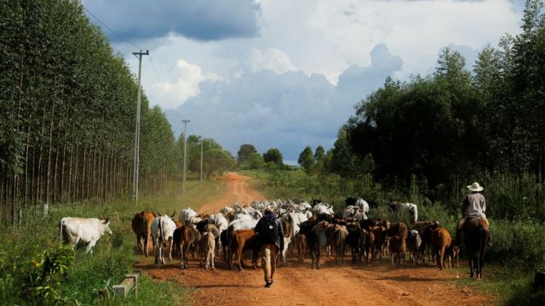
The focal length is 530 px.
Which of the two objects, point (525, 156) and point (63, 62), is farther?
point (525, 156)

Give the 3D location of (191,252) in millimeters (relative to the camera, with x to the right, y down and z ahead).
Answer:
(-2827, 3479, 18484)

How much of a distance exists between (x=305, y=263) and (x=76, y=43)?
15.4m

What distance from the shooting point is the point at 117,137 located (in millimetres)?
38969

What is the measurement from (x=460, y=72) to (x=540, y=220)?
1873 centimetres

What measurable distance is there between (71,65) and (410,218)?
17105 millimetres

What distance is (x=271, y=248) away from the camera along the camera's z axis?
13.1m

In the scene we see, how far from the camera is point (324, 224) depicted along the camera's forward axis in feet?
56.6

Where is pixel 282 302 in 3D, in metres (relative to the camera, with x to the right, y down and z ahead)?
(0.21, 3.14, 11.17)

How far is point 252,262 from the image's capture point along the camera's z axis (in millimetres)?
16359

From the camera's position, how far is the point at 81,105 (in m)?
27.7

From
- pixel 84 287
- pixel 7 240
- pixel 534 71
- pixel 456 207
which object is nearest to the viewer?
pixel 84 287

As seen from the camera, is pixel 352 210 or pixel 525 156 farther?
pixel 525 156

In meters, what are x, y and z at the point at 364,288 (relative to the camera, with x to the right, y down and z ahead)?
(2.24, 3.29, 12.87)

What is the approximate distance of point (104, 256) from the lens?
12680 millimetres

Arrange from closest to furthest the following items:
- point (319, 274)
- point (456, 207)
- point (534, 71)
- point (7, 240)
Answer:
point (7, 240) < point (319, 274) < point (534, 71) < point (456, 207)

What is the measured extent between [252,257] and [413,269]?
16.1ft

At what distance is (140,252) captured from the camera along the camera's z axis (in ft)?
60.8

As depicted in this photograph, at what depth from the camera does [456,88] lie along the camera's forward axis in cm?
3238

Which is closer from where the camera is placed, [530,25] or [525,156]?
[530,25]

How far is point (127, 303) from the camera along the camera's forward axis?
29.4 feet

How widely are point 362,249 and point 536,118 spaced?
509 inches

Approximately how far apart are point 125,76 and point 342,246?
27.6 metres
